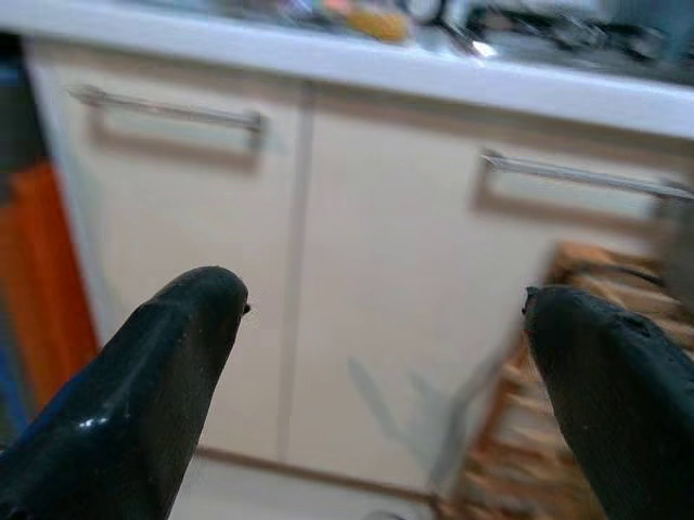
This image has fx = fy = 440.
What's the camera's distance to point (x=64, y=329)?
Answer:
About 0.665 metres
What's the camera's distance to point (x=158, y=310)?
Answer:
About 0.073 metres
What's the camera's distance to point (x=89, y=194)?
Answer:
About 0.537 metres
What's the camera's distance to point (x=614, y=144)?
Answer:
About 0.424 metres
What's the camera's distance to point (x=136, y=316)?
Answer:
About 0.072 metres
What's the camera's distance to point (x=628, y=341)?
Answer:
About 0.070 metres
